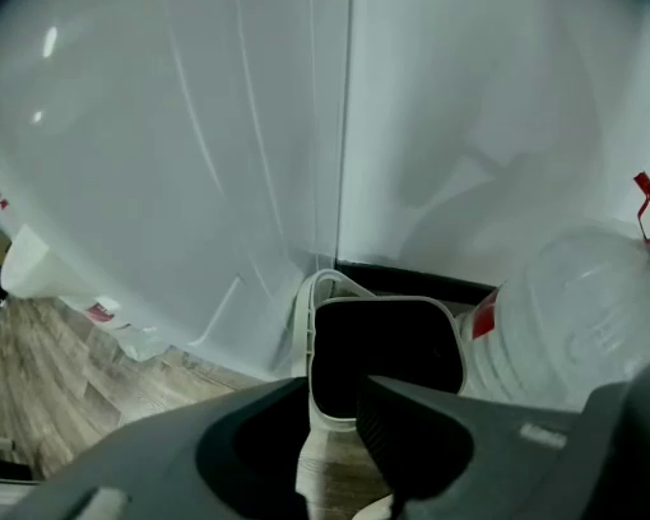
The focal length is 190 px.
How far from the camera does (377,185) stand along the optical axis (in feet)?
1.013

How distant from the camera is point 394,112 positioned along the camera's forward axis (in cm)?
21.9

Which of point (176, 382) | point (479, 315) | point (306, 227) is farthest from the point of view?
point (176, 382)

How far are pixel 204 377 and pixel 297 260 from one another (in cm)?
39.8

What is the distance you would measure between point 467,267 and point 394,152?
1.057 feet

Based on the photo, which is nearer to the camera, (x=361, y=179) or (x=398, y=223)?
(x=361, y=179)

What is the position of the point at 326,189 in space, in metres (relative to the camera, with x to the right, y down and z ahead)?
(0.002, -0.090, 0.239)

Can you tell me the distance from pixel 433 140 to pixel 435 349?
0.322 meters

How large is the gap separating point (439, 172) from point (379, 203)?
0.112 meters

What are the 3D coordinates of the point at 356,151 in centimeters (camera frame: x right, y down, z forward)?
(4.6, -16.6, 27.3)

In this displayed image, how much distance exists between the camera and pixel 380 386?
0.073 metres

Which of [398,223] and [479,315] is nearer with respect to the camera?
[479,315]

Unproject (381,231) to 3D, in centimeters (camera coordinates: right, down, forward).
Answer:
(11.4, -5.9, 38.1)

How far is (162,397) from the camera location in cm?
32.7

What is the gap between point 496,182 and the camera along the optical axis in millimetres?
246

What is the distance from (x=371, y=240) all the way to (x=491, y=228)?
9.71 inches

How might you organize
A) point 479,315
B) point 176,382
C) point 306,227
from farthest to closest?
1. point 176,382
2. point 479,315
3. point 306,227

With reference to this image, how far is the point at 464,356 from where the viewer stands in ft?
0.779

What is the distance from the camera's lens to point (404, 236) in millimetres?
377

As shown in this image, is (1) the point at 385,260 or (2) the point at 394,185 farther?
(1) the point at 385,260

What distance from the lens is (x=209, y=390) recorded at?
1.100 feet

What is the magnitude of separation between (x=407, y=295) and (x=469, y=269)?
0.177 m

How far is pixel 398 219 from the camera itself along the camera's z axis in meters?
0.351
